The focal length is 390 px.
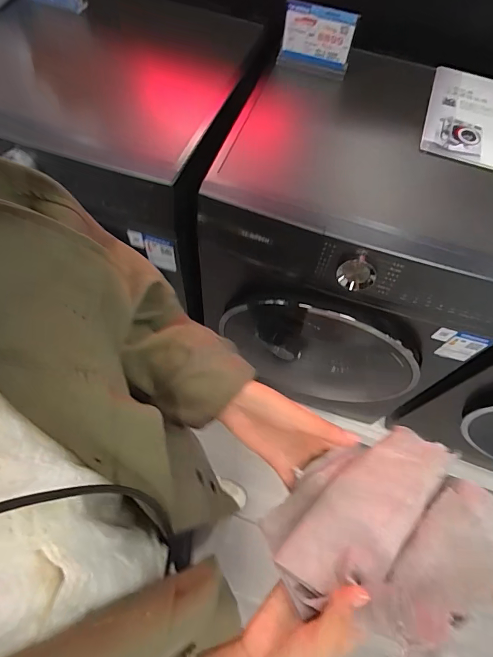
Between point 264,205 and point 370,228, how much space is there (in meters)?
0.180

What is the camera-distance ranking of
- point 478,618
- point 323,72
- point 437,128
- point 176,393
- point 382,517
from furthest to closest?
point 478,618
point 323,72
point 437,128
point 176,393
point 382,517

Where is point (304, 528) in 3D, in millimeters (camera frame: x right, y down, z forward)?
(45, 156, 314)

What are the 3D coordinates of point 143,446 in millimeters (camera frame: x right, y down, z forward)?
(-73, 82, 279)

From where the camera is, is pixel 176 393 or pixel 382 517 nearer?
pixel 382 517

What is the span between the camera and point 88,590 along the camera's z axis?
0.251 metres

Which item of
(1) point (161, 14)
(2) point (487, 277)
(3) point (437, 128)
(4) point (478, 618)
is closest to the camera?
(2) point (487, 277)

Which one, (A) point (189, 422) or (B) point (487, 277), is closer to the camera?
(A) point (189, 422)

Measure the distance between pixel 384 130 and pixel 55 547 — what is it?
0.910m

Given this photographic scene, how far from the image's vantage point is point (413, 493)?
1.006 feet

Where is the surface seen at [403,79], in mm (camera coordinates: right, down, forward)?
(335, -534, 807)

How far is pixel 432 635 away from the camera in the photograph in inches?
9.58

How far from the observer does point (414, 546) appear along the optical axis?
0.287 metres

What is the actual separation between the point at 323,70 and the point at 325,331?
632 millimetres

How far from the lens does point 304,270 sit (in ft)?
2.321

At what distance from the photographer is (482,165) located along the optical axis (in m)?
0.714

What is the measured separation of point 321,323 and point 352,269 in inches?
17.38

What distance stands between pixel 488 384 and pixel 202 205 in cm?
71.9

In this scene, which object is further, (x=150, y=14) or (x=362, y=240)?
(x=150, y=14)

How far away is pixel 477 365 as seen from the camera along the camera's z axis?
32.07 inches

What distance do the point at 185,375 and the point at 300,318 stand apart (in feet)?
2.438

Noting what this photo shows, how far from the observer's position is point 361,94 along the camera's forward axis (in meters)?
0.833

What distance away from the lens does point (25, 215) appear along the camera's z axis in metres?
0.218
